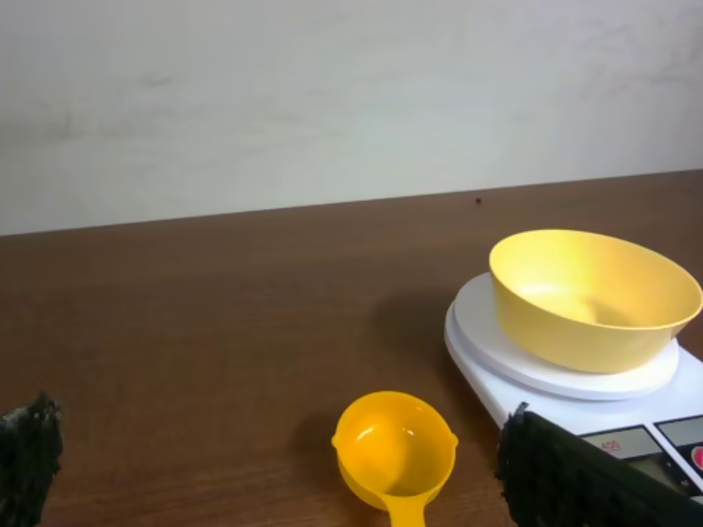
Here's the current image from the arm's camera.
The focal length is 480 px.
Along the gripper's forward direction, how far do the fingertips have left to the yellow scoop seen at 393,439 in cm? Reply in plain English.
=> Looking down the gripper's axis, the fingertips are behind the yellow scoop seen at 393,439 by 13.5 centimetres.
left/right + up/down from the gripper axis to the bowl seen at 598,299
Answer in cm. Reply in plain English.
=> The in-plane displacement from the gripper axis to the bowl seen at 598,299 amounts to 23.0 centimetres right and 10.5 centimetres down.
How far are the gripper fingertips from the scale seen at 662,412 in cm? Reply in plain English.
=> The gap between the jaw tips and the scale is about 29.8 centimetres.
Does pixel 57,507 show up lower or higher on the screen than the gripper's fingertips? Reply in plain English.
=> Pixel 57,507 is lower in the shot.
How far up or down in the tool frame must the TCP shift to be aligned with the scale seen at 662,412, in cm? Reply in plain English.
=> The up/down offset of the scale seen at 662,412 from the tool axis, in the gripper's own frame, is 13.1 centimetres down.
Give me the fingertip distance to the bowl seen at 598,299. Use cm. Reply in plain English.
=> Measured at the fingertips, my distance to the bowl seen at 598,299 is 34.3 centimetres.
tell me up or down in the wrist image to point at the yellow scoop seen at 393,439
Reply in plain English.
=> In this camera frame, the fingers aim at the yellow scoop seen at 393,439 once they move down.
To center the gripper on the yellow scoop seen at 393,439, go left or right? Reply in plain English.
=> Relative to my fingers, the yellow scoop seen at 393,439 is on my right.
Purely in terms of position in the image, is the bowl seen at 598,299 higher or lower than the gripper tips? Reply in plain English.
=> The bowl seen at 598,299 is higher in the image.
